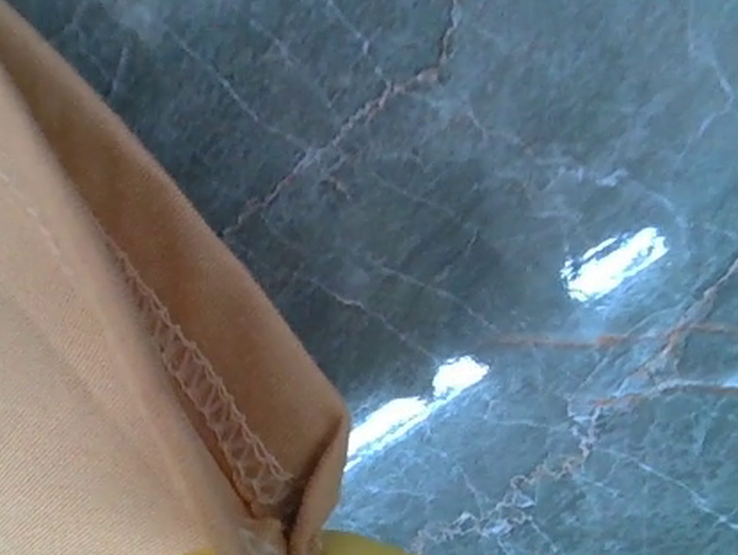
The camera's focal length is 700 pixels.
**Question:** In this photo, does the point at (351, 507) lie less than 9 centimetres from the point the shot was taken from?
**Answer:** Nope

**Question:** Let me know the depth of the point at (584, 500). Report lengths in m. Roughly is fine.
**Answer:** Roughly 0.12 metres

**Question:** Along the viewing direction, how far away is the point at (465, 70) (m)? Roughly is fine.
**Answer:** Roughly 0.10 metres

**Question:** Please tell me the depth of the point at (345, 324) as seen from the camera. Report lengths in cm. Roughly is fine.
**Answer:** Roughly 11 centimetres

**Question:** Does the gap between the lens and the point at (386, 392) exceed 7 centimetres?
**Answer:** Yep

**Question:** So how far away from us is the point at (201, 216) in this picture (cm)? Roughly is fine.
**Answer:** Roughly 10 centimetres

